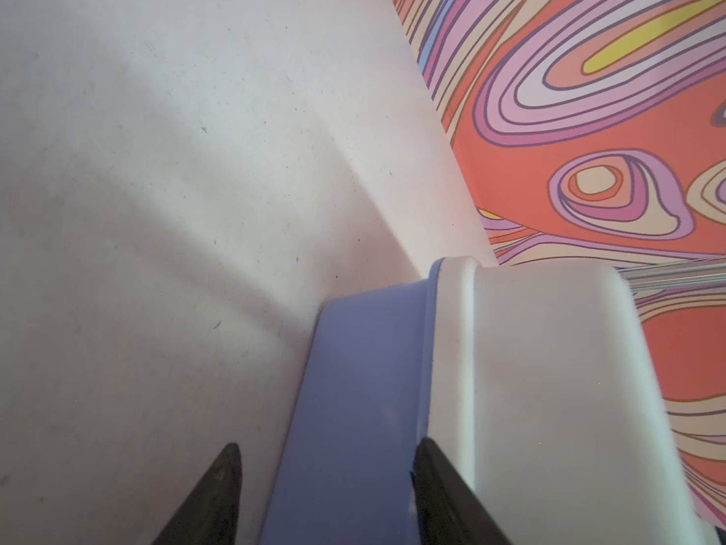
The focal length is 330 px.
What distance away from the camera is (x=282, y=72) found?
0.608ft

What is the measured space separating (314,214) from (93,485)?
147 mm

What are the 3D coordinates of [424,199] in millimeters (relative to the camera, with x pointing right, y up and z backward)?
(66, 74, -372)

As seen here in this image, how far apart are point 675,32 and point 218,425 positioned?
61.9 centimetres

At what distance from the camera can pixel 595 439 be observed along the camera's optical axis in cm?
9.7

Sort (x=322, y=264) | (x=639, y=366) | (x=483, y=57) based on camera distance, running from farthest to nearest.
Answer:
(x=483, y=57)
(x=322, y=264)
(x=639, y=366)

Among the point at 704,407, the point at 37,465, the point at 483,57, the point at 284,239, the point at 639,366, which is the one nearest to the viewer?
the point at 37,465

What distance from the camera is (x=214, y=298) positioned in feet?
0.411

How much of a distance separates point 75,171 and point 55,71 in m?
0.029

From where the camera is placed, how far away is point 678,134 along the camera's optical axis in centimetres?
52.8

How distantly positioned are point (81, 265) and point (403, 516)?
119 mm

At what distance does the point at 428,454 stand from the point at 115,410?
0.091m

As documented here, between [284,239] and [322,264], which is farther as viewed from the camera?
[322,264]

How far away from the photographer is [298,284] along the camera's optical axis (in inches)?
6.67

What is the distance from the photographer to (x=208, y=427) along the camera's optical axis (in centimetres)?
11.5

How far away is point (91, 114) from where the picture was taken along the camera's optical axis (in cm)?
9.6

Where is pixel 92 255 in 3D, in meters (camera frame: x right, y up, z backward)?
(-0.082, 0.005, -0.091)

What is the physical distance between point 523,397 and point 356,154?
19.4cm

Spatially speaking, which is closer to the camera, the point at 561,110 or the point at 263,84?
the point at 263,84

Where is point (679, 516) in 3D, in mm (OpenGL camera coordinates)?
(75, -55, -87)

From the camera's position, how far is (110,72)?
0.103 meters

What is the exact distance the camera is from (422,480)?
0.289 feet

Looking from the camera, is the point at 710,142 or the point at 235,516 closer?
the point at 235,516
